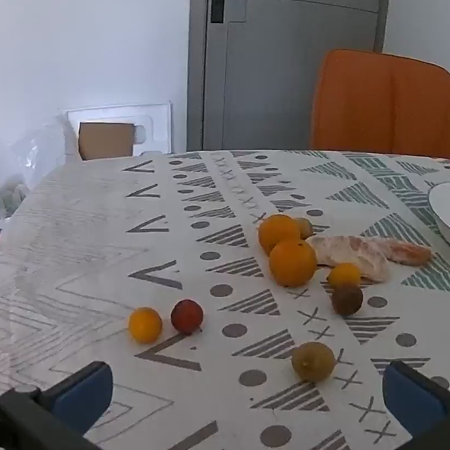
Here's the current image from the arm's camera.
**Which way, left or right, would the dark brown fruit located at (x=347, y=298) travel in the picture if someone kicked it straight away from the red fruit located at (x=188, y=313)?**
Right.

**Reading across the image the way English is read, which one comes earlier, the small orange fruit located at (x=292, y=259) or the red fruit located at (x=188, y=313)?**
The red fruit.

